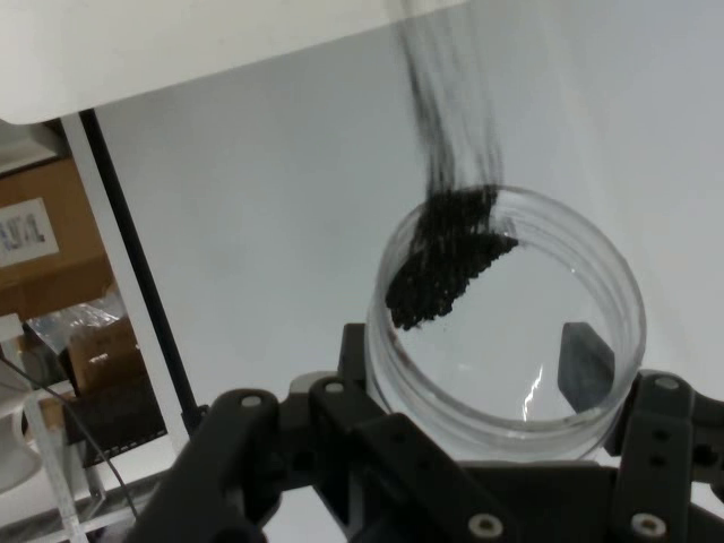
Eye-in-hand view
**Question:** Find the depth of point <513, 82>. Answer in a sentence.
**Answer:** The estimated depth of point <513, 82> from the camera is 98.4 centimetres.

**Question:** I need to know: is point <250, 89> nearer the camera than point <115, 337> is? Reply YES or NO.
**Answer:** YES

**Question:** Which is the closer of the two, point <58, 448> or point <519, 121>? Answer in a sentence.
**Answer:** Of point <58, 448> and point <519, 121>, the shallower in depth is point <519, 121>.

